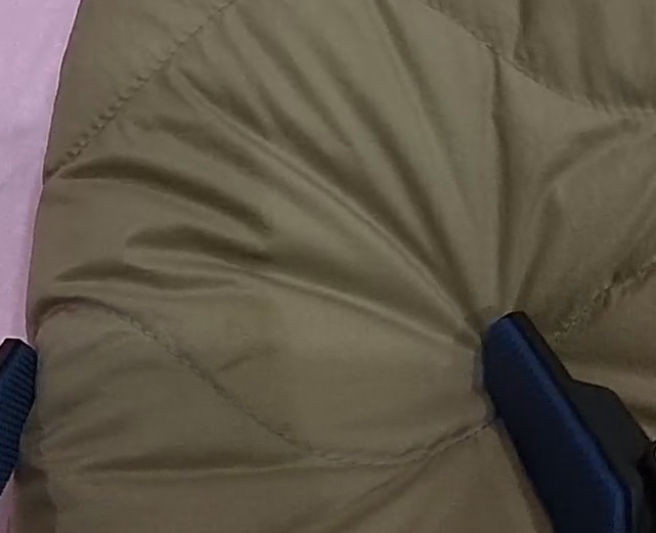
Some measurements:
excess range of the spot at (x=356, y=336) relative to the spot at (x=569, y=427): 2.8 cm.
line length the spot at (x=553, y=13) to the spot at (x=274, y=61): 5.9 cm.
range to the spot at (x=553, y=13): 11.7 cm.
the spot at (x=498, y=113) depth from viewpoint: 11.9 cm.
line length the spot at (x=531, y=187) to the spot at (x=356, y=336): 4.3 cm.
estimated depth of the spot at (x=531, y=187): 11.6 cm.
